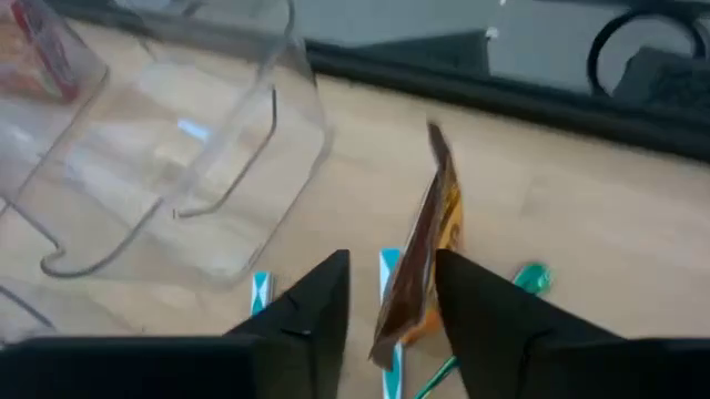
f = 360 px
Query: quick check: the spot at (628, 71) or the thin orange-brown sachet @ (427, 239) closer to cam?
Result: the thin orange-brown sachet @ (427, 239)
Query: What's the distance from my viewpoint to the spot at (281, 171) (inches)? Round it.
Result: approximately 11 in
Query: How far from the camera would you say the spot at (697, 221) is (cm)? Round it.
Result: approximately 19 cm
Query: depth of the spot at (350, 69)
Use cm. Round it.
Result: approximately 28 cm
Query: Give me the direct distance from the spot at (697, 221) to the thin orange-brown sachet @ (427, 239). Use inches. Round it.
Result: approximately 7 in
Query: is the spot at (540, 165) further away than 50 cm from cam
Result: no
